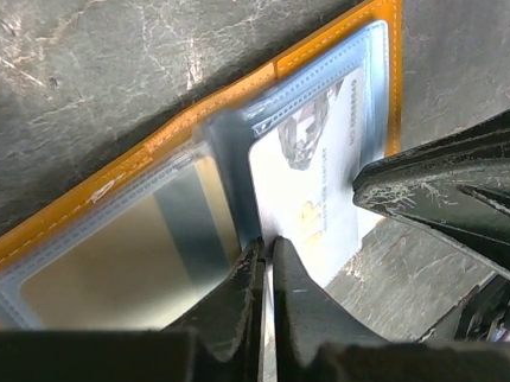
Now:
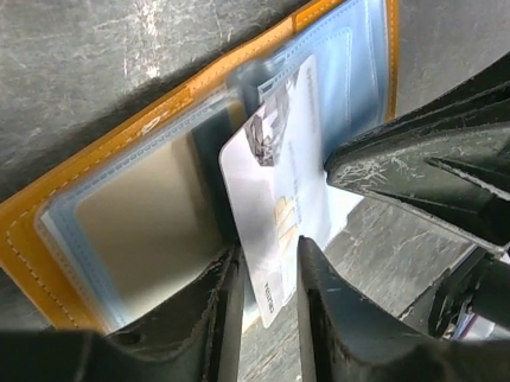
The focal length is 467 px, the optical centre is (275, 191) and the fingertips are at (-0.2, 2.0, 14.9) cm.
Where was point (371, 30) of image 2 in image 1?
[371, 66]
